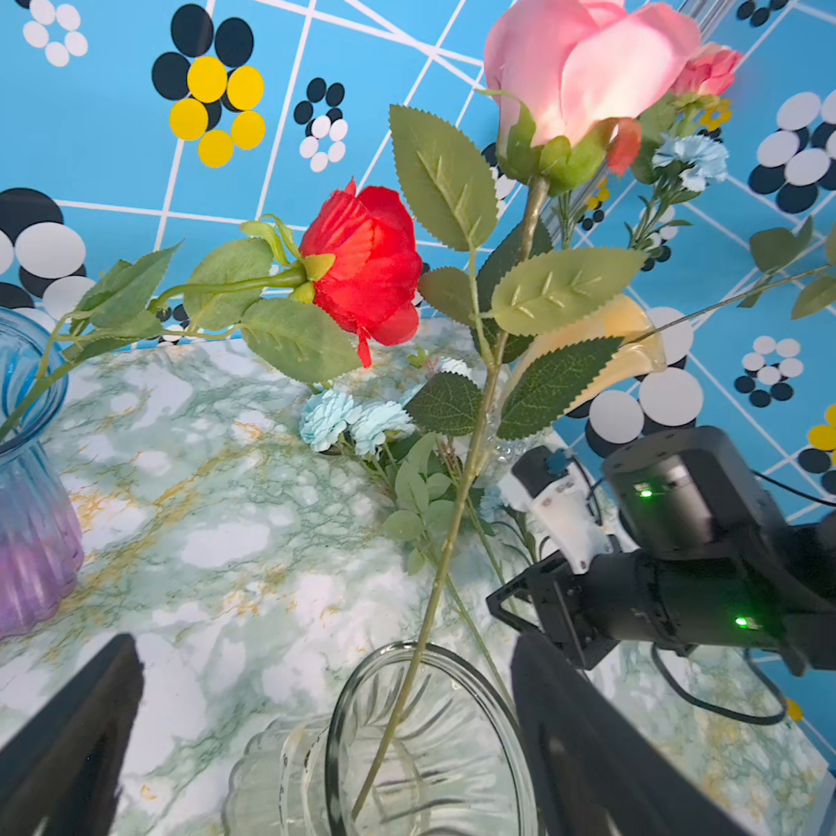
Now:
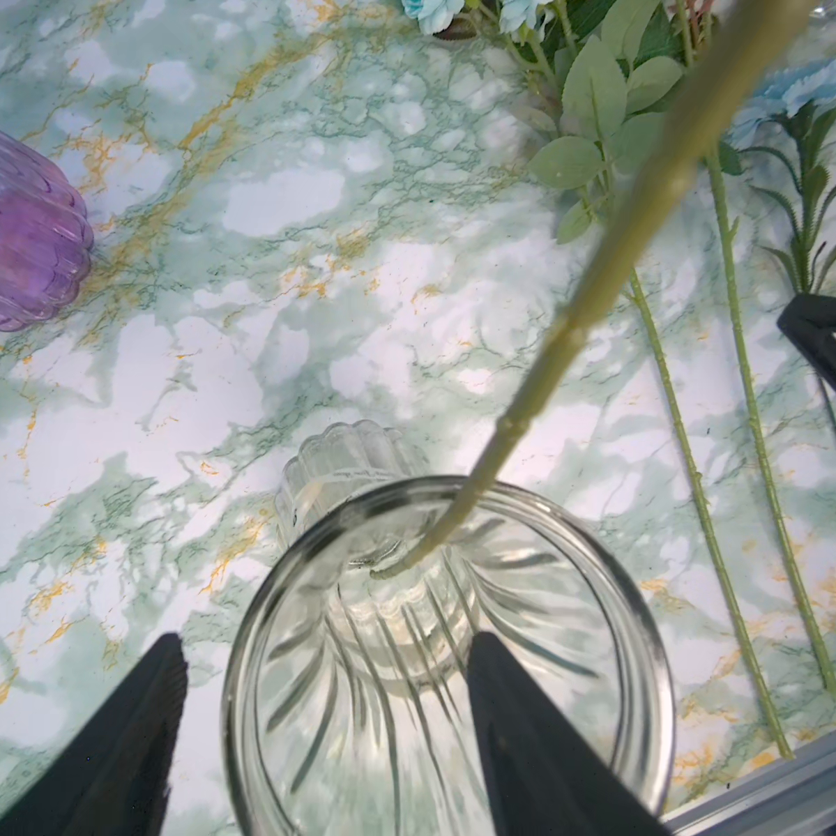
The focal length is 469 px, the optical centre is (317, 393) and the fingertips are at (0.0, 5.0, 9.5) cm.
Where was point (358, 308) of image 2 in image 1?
[283, 623]
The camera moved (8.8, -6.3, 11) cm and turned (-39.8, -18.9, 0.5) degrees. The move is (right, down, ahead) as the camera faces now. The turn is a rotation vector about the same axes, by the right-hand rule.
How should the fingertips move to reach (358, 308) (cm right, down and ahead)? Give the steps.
Same point in image 1: (283, 623)
Lens distortion: small
Corrected for the turn = (283, 623) rotated by (39.8, 18.9, -0.5) degrees = (444, 277)
Shift in x = 444 - 358 = 86 px
Pixels from centre = 444 - 317 = 127 px
Depth = (focal length · move right - pixels from centre · move ahead) / shift = (469 · 8.8 - 127 · 11) / 86 = (4127.2 - 1397) / 86 = 2730.2 / 86 = 31.7 cm
Right of the camera ≈ 2.8 cm
Down from the camera ≈ -5.4 cm
Offset = (right, down, depth) - fingertips = (2.8, -5.4, 31.7) - (0.0, 5.0, 9.5) = (2.8, -10.4, 22.2) cm
Would the fingertips close on that exact spot? no
